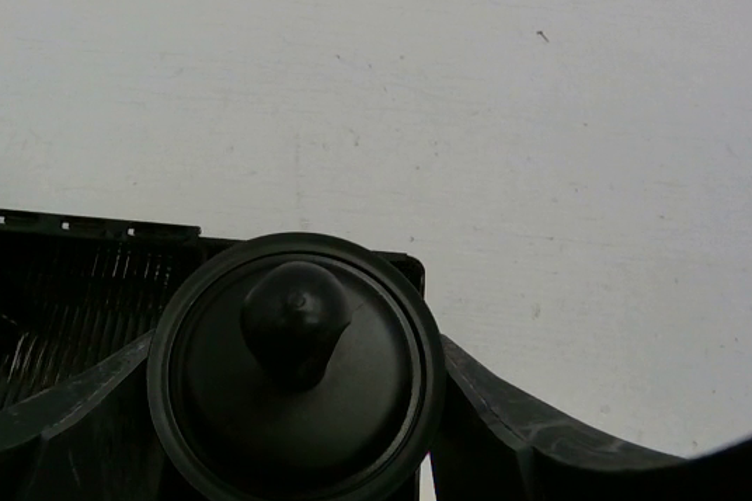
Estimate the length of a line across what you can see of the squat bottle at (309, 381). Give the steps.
Real size ≈ 5.7 cm
Opposite edges: (148, 381), (444, 381)
Size in the image = 444 - 148 = 296 px
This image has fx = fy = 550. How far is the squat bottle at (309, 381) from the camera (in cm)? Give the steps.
Depth = focal length × real size / size in the image = 550 × 5.7 / 296 = 10.6 cm
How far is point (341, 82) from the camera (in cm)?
31.5
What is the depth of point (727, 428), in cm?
24.9
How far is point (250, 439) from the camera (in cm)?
9.9
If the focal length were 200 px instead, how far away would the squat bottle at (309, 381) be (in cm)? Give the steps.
Depth = focal length × real size / size in the image = 200 × 5.7 / 296 = 3.9 cm
